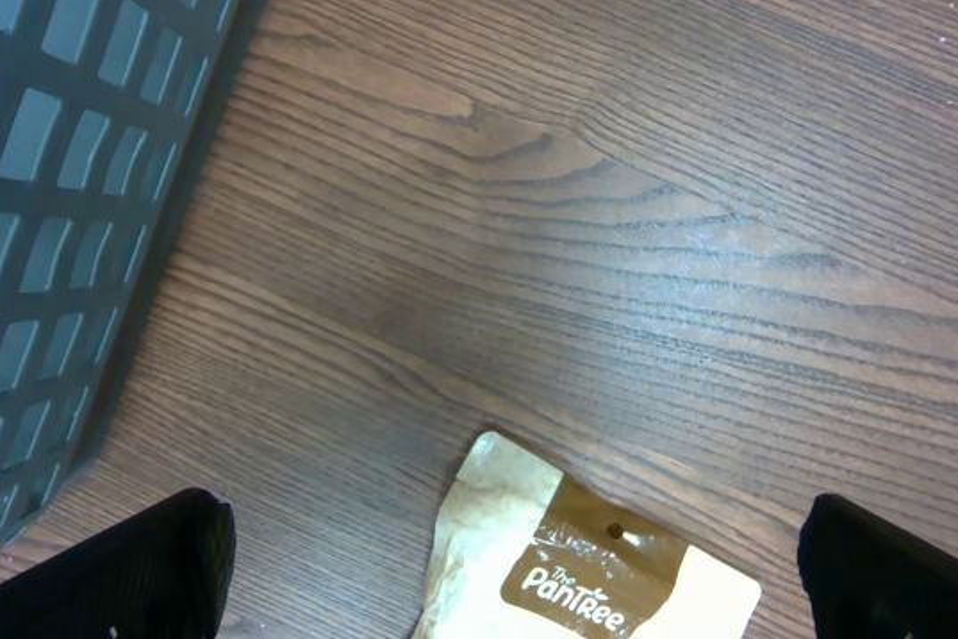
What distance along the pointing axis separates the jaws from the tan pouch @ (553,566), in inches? About 4.8 inches.
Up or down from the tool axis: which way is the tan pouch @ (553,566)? Down.
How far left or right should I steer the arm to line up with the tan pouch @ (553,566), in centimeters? Right 2.4 centimeters.
